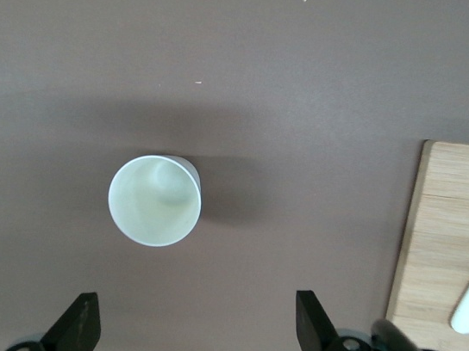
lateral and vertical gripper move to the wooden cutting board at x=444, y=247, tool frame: right by 23.6 cm; down by 3.1 cm
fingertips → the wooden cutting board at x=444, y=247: 28.6 cm
